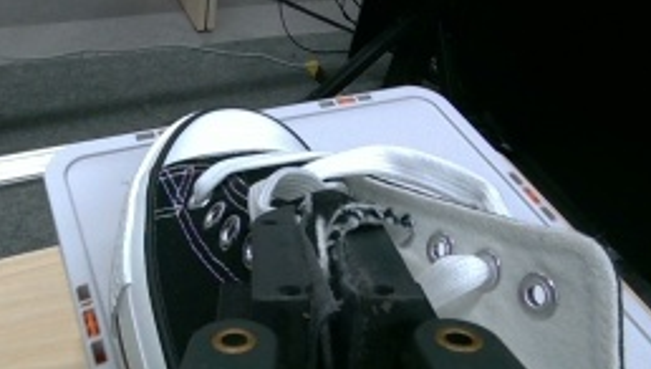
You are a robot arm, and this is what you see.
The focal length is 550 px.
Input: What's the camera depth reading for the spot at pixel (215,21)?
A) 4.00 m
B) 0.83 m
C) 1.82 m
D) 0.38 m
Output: C
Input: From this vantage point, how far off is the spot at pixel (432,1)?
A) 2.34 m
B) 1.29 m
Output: B
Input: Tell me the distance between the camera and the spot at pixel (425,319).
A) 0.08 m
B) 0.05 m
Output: A
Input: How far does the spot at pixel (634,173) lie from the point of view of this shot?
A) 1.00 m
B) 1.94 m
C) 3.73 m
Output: A
